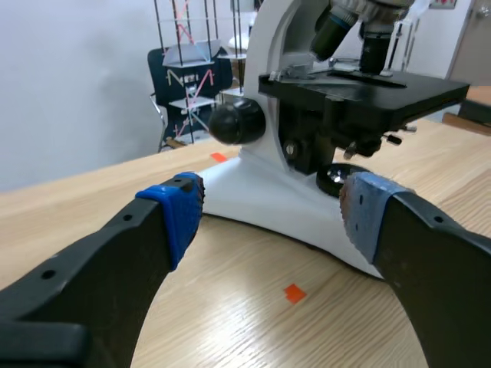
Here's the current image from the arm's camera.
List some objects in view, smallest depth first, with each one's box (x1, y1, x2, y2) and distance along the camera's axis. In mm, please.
1. orange tape piece: [285, 284, 307, 304], 297 mm
2. white microscope: [199, 0, 467, 277], 325 mm
3. orange tape piece: [210, 153, 227, 163], 559 mm
4. black chair: [147, 48, 232, 152], 1233 mm

